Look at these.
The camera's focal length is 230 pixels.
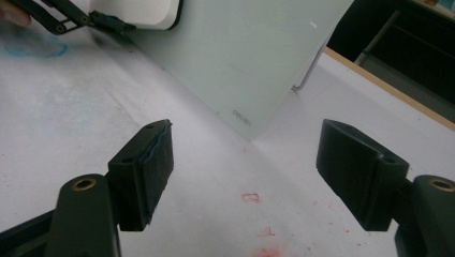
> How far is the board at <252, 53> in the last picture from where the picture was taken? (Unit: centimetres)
~20.4 cm
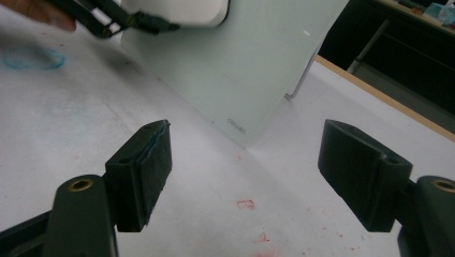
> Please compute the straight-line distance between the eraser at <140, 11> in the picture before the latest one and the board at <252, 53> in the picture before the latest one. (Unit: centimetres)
~12.2 cm
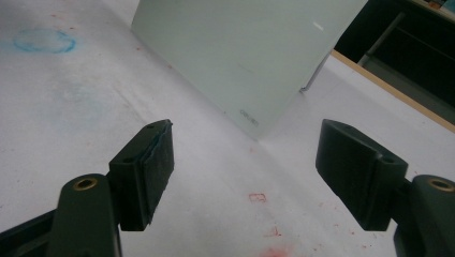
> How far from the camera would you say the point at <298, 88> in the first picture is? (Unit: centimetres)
~30.5 cm
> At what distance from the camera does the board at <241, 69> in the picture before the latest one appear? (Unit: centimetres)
~21.4 cm
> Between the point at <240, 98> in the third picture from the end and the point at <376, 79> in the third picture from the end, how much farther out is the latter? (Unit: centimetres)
~22.6 cm
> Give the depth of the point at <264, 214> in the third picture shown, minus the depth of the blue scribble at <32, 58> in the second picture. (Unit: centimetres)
-5.8 cm
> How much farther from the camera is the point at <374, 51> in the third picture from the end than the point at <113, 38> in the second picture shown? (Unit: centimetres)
114.8 cm
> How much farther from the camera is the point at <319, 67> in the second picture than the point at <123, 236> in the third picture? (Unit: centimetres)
29.1 cm
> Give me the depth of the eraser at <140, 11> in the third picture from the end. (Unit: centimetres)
~22.9 cm
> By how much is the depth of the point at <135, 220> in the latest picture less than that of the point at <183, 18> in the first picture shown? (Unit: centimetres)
16.4 cm
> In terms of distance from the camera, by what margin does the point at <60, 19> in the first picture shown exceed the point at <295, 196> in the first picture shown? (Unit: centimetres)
~5.3 cm
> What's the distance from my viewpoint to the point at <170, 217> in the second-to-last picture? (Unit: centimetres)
~15.9 cm
